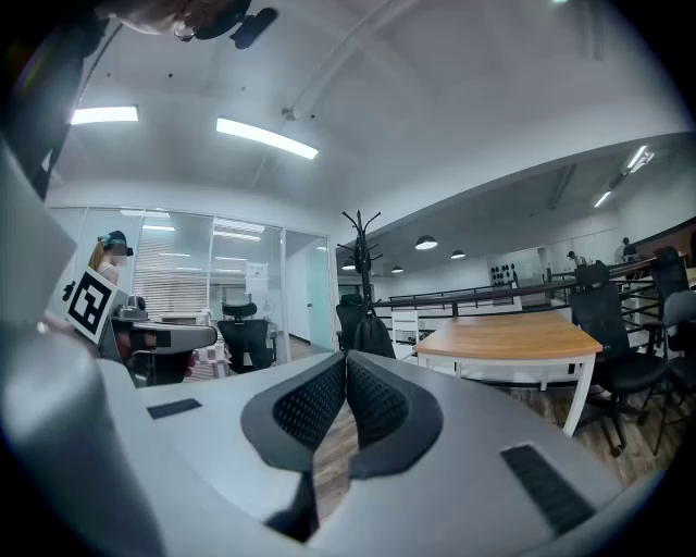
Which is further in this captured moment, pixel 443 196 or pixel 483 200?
pixel 483 200

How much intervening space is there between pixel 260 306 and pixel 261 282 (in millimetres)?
357

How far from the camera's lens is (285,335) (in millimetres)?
2375

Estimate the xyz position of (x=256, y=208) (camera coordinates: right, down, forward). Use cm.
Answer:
(-152.8, -105.9, 237.2)

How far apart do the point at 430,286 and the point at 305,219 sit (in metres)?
5.322

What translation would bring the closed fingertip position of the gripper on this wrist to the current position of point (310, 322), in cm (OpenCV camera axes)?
(-83.4, 100.5, 328.0)

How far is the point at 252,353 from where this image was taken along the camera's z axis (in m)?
1.492

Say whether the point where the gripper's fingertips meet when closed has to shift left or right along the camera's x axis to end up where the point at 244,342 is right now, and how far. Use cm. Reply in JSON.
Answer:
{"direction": "left", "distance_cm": 107.2}

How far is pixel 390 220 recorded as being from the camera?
2.326 metres

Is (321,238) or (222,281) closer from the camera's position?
(222,281)

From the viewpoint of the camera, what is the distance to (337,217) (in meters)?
3.363

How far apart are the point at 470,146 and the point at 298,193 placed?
2.850 metres

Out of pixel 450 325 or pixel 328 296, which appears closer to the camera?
pixel 450 325

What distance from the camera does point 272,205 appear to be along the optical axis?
2.557 metres

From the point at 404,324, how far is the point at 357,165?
277.2 centimetres

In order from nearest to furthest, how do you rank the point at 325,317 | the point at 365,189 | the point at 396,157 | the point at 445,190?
the point at 445,190 → the point at 396,157 → the point at 365,189 → the point at 325,317

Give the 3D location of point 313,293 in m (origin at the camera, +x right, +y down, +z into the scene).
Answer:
(-0.735, 0.408, 3.291)

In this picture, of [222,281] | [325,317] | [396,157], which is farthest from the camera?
[325,317]

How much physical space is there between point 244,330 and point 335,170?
2.874m

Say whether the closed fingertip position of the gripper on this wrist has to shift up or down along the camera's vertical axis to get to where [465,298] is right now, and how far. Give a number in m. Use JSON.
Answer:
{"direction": "down", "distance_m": 0.242}

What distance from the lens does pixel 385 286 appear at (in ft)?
22.445

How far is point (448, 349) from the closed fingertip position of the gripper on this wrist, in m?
0.969

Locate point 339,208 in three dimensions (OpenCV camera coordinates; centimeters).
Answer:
(-20.6, -135.3, 328.6)

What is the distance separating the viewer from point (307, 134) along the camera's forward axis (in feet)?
6.556

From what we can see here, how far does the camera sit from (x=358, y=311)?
2488 millimetres

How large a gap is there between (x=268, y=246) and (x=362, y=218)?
1.657m

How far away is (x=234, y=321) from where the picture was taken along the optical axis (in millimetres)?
1358
